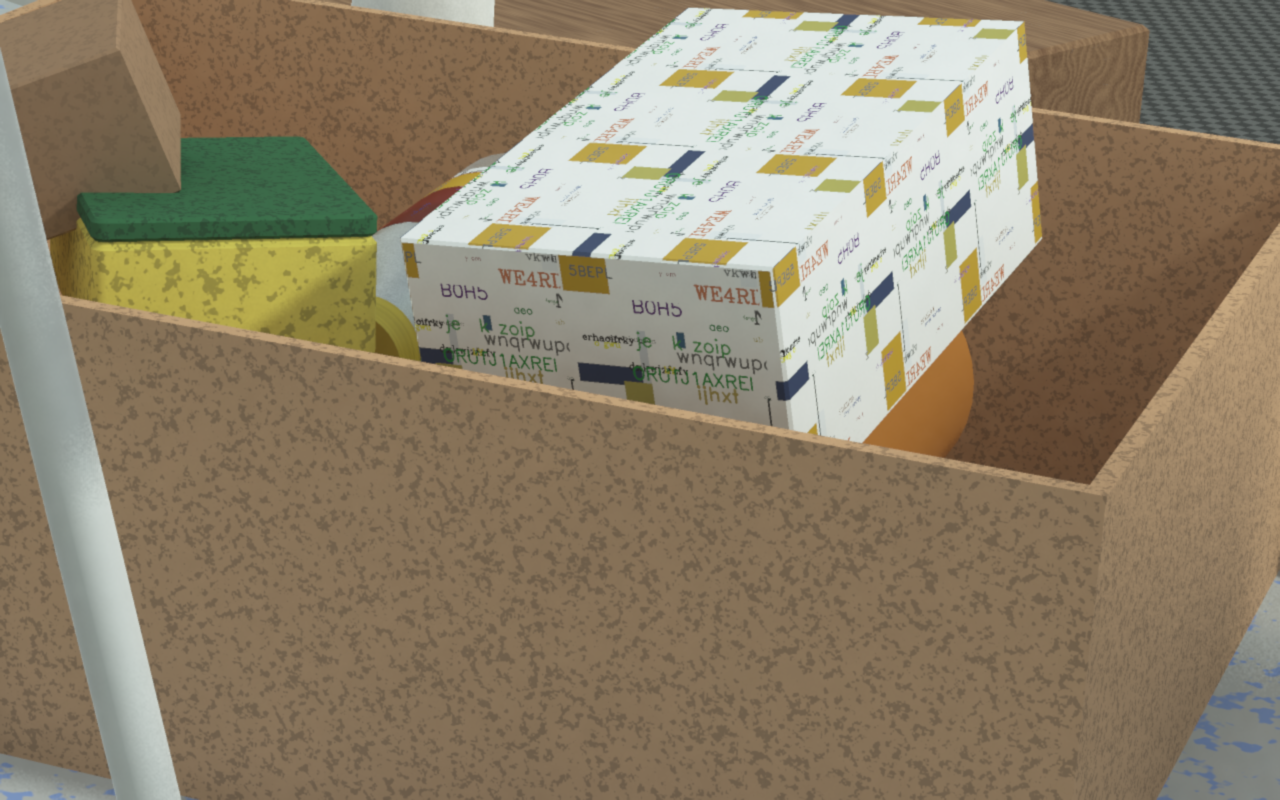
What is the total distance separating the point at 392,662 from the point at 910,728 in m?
0.125

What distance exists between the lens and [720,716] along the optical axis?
76.5cm

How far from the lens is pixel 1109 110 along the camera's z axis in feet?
8.203

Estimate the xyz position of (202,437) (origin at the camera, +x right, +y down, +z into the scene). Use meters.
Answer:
(-0.101, 0.009, 0.792)

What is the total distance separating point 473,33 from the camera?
1063 millimetres

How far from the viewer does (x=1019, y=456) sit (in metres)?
1.042

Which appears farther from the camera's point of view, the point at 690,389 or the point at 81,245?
the point at 81,245

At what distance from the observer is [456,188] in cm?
100.2

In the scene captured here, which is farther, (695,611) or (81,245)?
(81,245)

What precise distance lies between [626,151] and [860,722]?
0.168 m

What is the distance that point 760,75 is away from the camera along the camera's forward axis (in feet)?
2.888

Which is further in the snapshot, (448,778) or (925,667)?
(448,778)

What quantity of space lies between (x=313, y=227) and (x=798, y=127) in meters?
0.128

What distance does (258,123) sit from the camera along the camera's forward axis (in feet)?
3.609

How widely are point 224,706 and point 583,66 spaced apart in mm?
309

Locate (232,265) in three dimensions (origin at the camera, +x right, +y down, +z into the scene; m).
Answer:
(-0.104, -0.034, 0.868)

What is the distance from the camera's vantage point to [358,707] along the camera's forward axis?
0.799 meters
